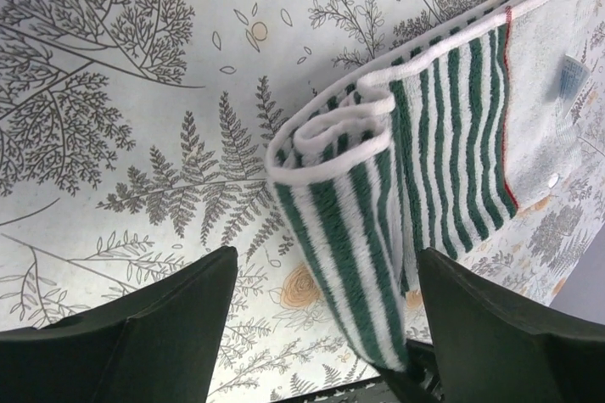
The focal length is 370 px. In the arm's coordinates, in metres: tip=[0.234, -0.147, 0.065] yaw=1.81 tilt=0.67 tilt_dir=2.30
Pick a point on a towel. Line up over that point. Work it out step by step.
Towel: at (438, 174)
Going straight down, the gripper lands at: (259, 189)
Error right in the picture: about 0.122 m
Error up in the picture: about -0.019 m (as if seen from straight overhead; perspective puts the point's pixel above the landing spot)
Picture right, in the arm's axes = (cos(yaw), sin(yaw)) = (cos(1.81), sin(1.81)) = (-0.237, 0.972)
Picture up, in the arm's axes = (-sin(yaw), cos(yaw)) = (-0.972, -0.237)
Move = error right * picture right + error up * picture up = 0.122 * (-0.237, 0.972) + (-0.019) * (-0.972, -0.237) = (-0.010, 0.123) m
Goal = tip + move = (0.234, -0.147) + (-0.010, 0.123) = (0.224, -0.024) m
Distance to move = sqrt((-0.010)^2 + 0.123^2) = 0.123 m
Lined up before the move (within 0.02 m)? 0.123 >= 0.02, so no
